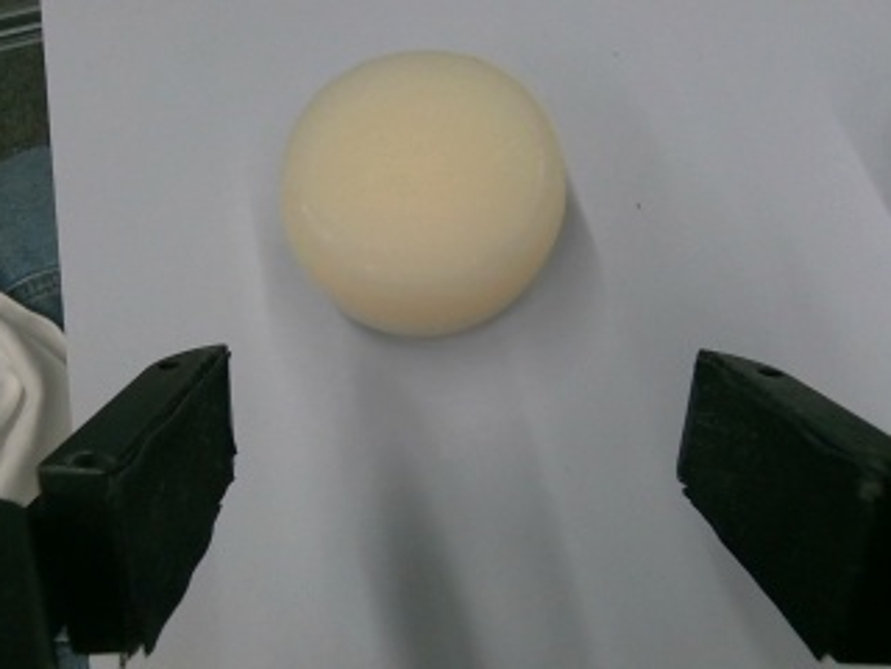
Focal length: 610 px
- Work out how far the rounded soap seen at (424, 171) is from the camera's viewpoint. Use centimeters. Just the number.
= 12.8
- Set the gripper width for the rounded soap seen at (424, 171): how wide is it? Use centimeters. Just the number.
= 6.1
